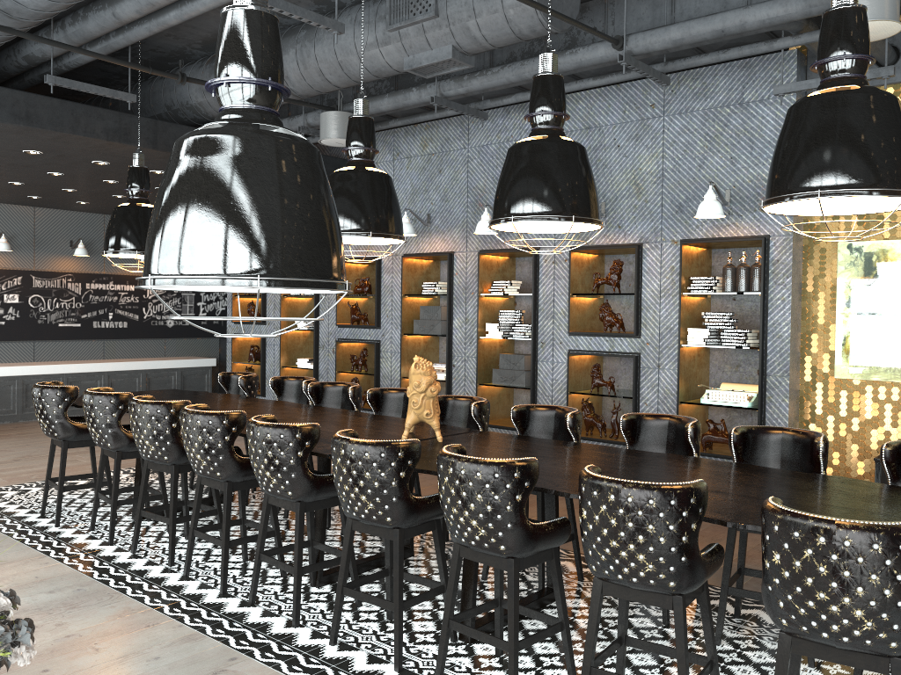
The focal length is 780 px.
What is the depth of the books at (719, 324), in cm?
664.2
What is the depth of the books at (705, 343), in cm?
675.3
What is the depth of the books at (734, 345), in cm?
656.2
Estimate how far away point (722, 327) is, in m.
6.666
